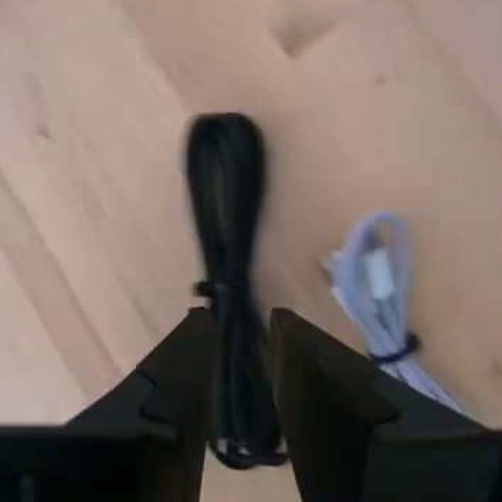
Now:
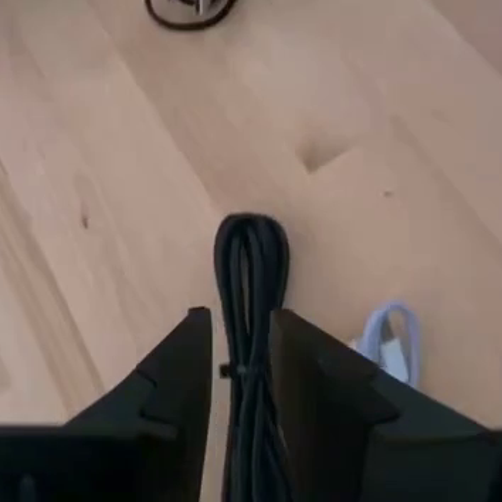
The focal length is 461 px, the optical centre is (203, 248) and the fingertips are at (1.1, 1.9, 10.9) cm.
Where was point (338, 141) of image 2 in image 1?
[324, 17]
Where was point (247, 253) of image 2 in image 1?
[219, 158]
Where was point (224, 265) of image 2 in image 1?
[193, 172]
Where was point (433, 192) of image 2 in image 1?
[434, 76]
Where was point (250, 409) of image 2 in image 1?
[228, 324]
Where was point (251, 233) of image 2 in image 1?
[222, 138]
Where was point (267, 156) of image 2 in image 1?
[240, 40]
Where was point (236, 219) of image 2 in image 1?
[205, 121]
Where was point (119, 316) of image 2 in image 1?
[89, 232]
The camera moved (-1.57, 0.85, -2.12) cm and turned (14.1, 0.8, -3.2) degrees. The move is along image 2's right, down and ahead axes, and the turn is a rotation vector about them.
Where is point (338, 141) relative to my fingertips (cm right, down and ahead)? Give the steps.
Same point in image 1: (324, 17)
Lens distortion: small
Corrected for the turn = (324, 17) rotated by (-14.1, -0.8, 3.2) degrees = (316, 152)
Shift in x = 316 - 338 = -22 px
Pixels from centre = 316 - 203 = 113 px
Depth = (focal length * move right - pixels from centre * move ahead) / shift = (461 * (-1.57) - 113 * (-2.12)) / (-22) = (-723.77 - (-239.56)) / (-22) = -484.21 / (-22) = 22.0 cm
Right of the camera = (x - centre x) * depth / focal length = (338 - 203) * 22.0 / 461 = 6.4 cm
Down from the camera = (y - centre y) * depth / focal length = (141 - 248) * 22.0 / 461 = -5.1 cm
From the fingertips = (right, down, depth) - fingertips = (6.4, -5.1, 22.0) - (1.1, 1.9, 10.9) = (5.3, -7.0, 11.1) cm
Between the fingers? no
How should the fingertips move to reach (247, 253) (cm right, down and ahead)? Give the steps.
Same point in image 1: (219, 158)
Lens distortion: small
Corrected for the turn = (219, 158) rotated by (-14.1, -0.8, 3.2) degrees = (214, 273)
Shift in x = 214 - 247 = -33 px
Pixels from centre = 214 - 203 = 11 px
Depth = (focal length * move right - pixels from centre * move ahead) / shift = (461 * (-1.57) - 11 * (-2.12)) / (-33) = (-723.77 - (-23.32)) / (-33) = -700.45 / (-33) = 21.2 cm
Right of the camera = (x - centre x) * depth / focal length = (247 - 203) * 21.2 / 461 = 2.0 cm
Down from the camera = (y - centre y) * depth / focal length = (253 - 248) * 21.2 / 461 = 0.2 cm
From the fingertips = (right, down, depth) - fingertips = (2.0, 0.2, 21.2) - (1.1, 1.9, 10.9) = (0.9, -1.7, 10.3) cm
Between the fingers? no
